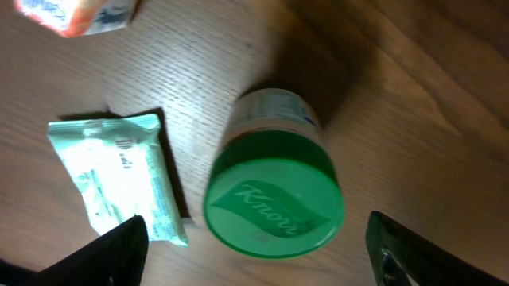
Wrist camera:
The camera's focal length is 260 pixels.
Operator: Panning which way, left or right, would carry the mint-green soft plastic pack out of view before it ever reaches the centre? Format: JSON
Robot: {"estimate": "right"}
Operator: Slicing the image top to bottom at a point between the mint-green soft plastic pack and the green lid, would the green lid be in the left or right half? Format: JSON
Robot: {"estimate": "right"}
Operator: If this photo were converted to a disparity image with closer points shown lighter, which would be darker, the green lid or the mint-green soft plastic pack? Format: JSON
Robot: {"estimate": "the mint-green soft plastic pack"}
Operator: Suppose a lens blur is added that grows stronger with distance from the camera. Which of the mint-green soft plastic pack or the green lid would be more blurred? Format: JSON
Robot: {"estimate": "the mint-green soft plastic pack"}
